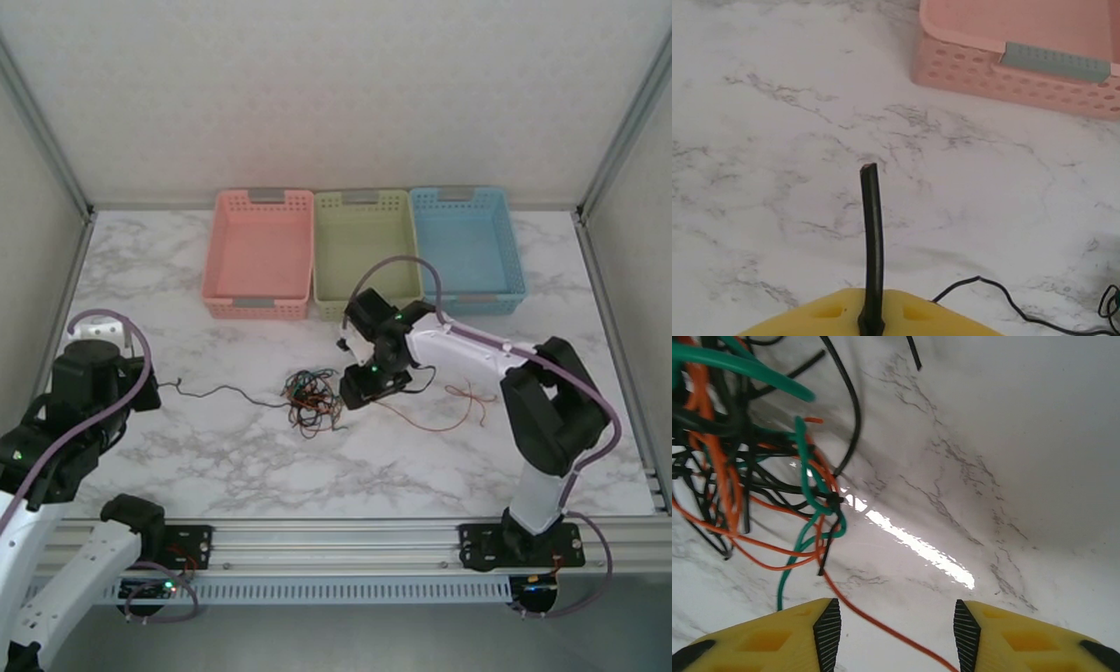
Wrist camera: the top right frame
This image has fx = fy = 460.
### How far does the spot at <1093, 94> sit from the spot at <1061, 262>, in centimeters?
14.0 cm

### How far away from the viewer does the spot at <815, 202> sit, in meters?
0.351 m

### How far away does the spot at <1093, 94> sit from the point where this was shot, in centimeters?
38.3 cm

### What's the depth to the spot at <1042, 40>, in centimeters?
44.7 cm

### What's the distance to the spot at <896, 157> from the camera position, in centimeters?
37.7 cm

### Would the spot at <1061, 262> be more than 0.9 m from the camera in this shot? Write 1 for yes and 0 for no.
0

